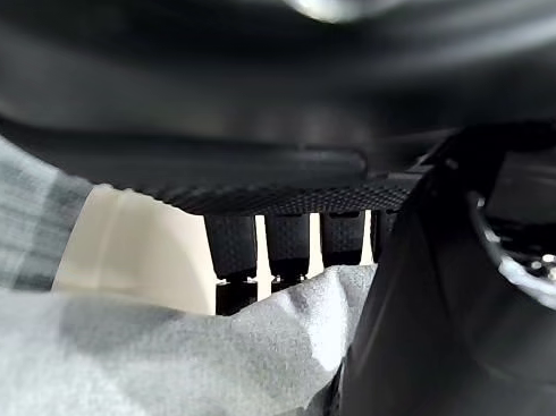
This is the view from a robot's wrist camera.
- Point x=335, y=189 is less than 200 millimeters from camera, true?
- yes
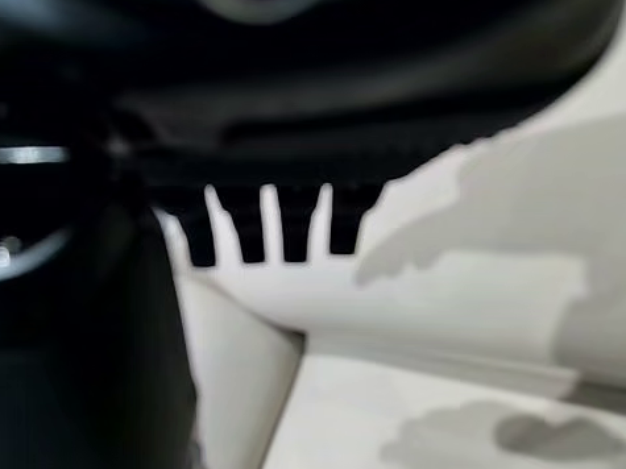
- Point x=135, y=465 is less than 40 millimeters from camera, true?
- no
